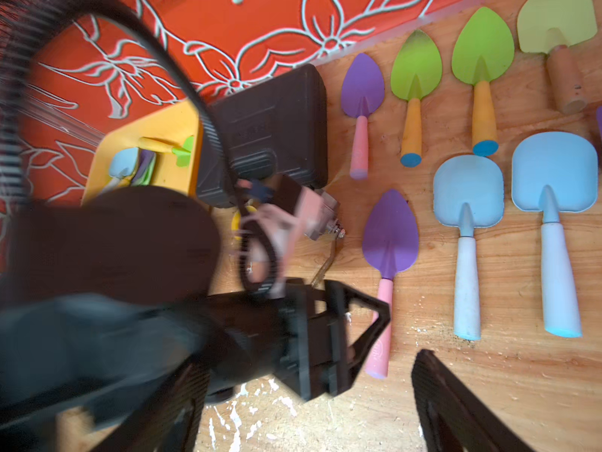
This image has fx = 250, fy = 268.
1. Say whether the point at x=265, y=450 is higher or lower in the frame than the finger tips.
Lower
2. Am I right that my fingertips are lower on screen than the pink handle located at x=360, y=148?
Yes
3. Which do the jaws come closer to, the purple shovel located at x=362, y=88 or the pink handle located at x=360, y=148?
The pink handle
